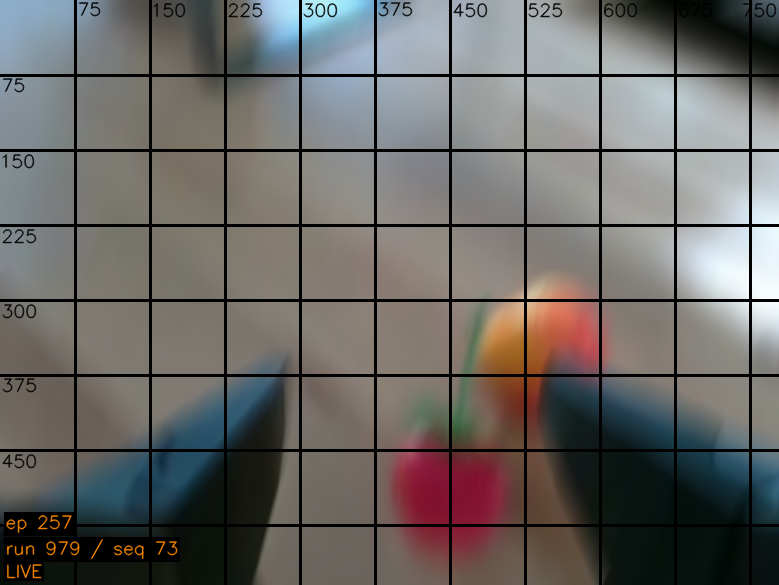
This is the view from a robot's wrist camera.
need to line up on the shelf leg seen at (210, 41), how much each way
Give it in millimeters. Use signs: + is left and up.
72, 67

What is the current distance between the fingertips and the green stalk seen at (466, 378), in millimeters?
47

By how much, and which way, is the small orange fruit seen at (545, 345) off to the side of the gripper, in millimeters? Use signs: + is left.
-30

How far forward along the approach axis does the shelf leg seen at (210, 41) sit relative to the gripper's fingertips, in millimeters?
139

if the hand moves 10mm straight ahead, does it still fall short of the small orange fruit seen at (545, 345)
yes

